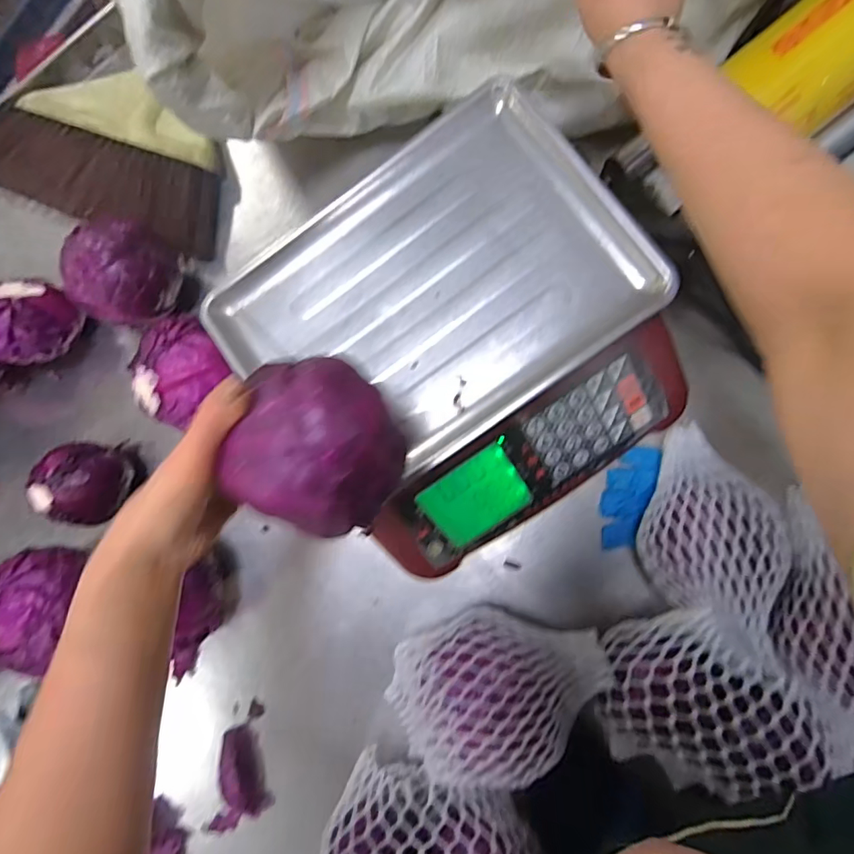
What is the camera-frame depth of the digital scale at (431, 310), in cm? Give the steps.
Opposite edges: (237, 373), (553, 127)
Real size across the line of sight ≈ 36.5 cm
Apparent size = √((553 - 237)² + (373 - 127)²) = 400 px
Focal length ≈ 500 px
Distance = focal length · real size / apparent size = 500 · 36.5 / 400 = 45.6 cm
